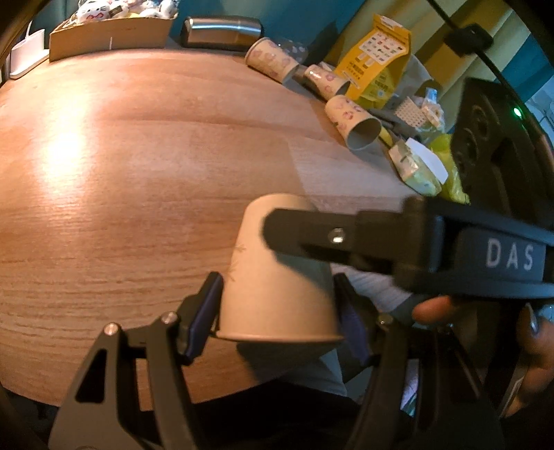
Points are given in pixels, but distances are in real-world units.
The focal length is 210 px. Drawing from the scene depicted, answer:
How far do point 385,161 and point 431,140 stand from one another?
0.234 meters

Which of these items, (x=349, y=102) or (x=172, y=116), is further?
(x=349, y=102)

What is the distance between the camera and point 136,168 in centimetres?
14.4

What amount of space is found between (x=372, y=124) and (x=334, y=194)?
0.159 metres

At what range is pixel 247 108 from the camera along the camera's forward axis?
24.9cm

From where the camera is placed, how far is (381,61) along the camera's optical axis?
328 millimetres

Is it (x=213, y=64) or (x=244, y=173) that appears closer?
(x=244, y=173)

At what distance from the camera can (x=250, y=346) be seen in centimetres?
12.8

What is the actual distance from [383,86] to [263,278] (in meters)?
0.534

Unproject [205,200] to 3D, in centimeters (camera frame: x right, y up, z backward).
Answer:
(-5.7, 1.9, -16.3)

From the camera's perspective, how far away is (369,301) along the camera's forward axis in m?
0.087

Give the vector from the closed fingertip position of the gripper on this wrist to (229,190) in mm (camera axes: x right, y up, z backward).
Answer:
(-40, 64, -48)

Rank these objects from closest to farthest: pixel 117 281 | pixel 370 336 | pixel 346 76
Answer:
pixel 370 336 → pixel 117 281 → pixel 346 76

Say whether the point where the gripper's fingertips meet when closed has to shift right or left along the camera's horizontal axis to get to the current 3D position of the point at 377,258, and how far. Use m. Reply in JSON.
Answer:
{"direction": "right", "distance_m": 0.027}

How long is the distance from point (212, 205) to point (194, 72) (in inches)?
9.39

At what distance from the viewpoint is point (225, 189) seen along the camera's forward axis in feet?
0.580

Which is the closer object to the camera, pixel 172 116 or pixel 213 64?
pixel 172 116

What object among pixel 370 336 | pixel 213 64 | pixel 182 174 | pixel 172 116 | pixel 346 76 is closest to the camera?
pixel 370 336

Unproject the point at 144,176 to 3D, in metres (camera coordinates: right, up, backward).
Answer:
(-0.106, 0.039, -0.145)

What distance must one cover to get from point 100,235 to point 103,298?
4.4 cm

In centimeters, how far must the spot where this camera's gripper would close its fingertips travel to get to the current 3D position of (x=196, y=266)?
5.5

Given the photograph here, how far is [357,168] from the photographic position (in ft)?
0.990

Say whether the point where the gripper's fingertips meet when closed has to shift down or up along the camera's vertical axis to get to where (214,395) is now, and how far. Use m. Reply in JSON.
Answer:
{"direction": "down", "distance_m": 0.075}

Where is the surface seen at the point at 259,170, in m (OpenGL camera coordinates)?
(-0.017, 0.054, -0.205)

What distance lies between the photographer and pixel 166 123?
178 millimetres

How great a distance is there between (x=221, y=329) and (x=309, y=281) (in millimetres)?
46

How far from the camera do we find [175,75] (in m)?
0.220
